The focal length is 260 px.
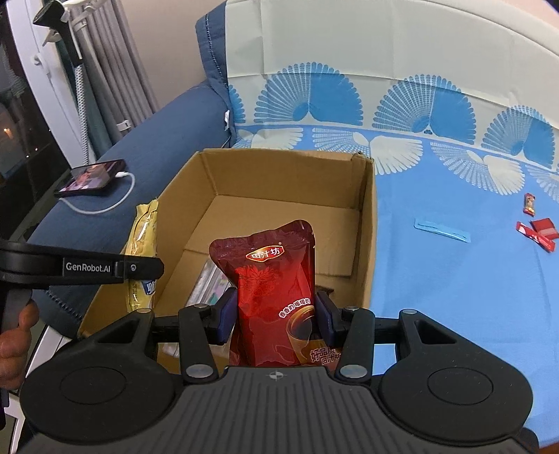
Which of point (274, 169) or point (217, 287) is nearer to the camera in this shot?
point (217, 287)

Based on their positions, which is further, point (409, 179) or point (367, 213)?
point (409, 179)

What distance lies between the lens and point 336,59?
0.50 meters

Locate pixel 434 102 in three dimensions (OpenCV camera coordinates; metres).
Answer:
(0.377, -0.312, 0.487)

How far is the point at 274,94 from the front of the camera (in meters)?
0.60

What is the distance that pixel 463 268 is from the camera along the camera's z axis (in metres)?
0.34

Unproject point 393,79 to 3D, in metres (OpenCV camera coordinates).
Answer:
(0.273, -0.359, 0.489)

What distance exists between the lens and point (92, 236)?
0.32 metres

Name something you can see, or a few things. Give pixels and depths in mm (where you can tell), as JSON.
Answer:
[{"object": "open cardboard box", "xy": [367, 224]}, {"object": "thin blue strip", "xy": [442, 232], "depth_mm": 385}, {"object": "phone", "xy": [91, 178], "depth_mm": 357}, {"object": "red pouch", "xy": [276, 290], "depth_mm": 140}]

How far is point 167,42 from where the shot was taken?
2.380ft

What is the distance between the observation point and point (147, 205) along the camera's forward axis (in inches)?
8.70

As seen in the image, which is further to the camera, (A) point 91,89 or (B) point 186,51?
(B) point 186,51

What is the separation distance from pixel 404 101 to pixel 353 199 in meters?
0.34

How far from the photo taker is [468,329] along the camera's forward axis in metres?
0.27

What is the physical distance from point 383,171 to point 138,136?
52.6 centimetres

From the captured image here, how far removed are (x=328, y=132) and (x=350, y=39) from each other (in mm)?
246

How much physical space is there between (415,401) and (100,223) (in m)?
0.42

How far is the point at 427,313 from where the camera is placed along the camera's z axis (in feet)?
1.01
